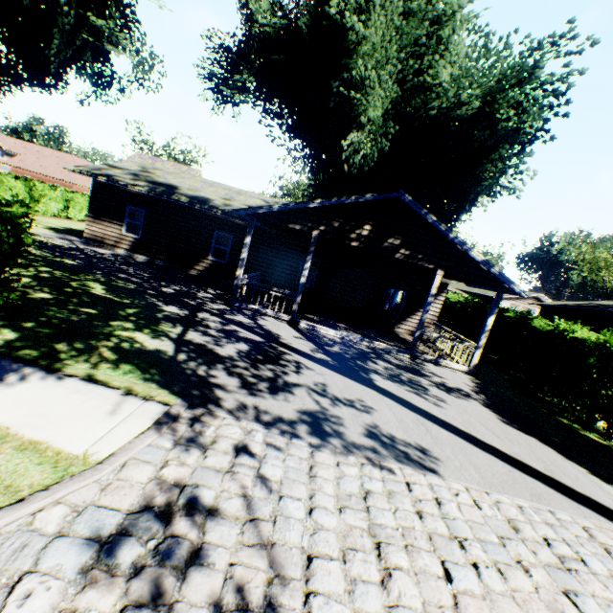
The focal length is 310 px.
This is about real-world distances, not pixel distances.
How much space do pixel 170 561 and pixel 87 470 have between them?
129cm

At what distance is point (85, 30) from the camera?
1859cm

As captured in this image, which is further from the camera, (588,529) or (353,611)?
(588,529)

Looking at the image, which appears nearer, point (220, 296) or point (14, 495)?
point (14, 495)

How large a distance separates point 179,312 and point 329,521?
7.72 m

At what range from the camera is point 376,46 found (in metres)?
17.8

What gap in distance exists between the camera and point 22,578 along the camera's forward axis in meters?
2.18

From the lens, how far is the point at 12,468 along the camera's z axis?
113 inches

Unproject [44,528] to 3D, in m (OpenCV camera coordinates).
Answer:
(-2.16, 1.83, 2.52)

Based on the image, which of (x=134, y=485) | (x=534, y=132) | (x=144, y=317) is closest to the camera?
(x=134, y=485)

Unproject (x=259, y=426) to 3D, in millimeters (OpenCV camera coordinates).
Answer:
(-744, 1886, 4809)

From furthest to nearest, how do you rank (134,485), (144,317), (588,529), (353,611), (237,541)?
1. (144,317)
2. (588,529)
3. (134,485)
4. (237,541)
5. (353,611)

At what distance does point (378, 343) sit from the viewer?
485 inches

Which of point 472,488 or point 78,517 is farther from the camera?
point 472,488

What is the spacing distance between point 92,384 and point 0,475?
1.80 meters

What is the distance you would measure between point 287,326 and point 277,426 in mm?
6832

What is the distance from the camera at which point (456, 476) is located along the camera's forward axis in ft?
16.4

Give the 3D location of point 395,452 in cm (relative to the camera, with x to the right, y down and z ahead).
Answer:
(150, 248, 520)

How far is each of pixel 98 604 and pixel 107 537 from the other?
0.50m

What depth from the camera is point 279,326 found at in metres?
11.3

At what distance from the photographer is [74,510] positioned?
2.72m

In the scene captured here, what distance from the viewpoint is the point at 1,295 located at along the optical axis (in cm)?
561

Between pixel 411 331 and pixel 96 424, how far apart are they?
1598cm
